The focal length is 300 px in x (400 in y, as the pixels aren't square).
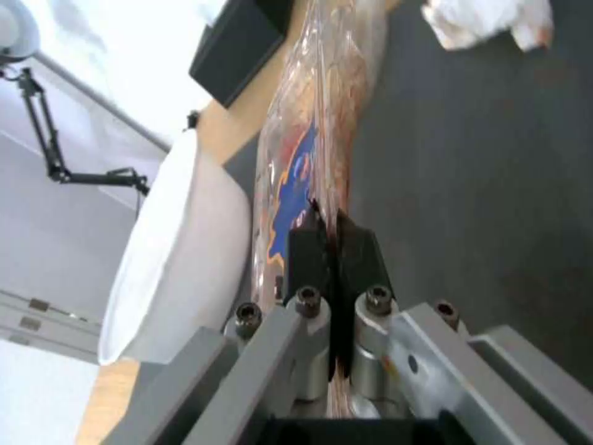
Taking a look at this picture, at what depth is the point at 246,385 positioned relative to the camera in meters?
0.064

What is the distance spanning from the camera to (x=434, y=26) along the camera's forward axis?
21.6 cm

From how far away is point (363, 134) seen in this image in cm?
27.0

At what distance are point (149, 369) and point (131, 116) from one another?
71.5 cm

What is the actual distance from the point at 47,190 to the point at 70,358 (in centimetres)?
47.0

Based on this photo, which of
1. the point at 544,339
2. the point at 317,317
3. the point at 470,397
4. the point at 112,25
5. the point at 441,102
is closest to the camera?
the point at 470,397

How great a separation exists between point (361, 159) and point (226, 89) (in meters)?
0.446

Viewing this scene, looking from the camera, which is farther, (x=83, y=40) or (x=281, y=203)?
(x=83, y=40)

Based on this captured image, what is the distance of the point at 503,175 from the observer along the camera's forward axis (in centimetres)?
16.8

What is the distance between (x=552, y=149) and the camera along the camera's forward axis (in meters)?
0.154

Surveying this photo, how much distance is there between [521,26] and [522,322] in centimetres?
12.7

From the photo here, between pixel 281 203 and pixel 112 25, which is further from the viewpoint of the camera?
pixel 112 25

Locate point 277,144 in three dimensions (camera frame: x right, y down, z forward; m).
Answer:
(-0.012, -0.036, 0.181)

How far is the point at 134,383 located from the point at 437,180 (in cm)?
51.8

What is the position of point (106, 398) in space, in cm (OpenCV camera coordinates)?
(-37.9, 26.1, 59.4)

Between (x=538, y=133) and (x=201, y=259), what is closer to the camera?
(x=538, y=133)

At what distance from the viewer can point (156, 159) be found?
3.348 ft

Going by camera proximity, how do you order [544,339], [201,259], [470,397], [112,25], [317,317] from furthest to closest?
[112,25] > [201,259] > [544,339] > [317,317] > [470,397]

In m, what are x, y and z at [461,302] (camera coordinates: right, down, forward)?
(0.089, 0.032, 0.162)

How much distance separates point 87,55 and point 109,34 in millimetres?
120

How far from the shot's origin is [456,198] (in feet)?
0.603

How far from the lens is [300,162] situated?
0.529 ft

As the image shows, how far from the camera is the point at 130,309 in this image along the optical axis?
0.414 m
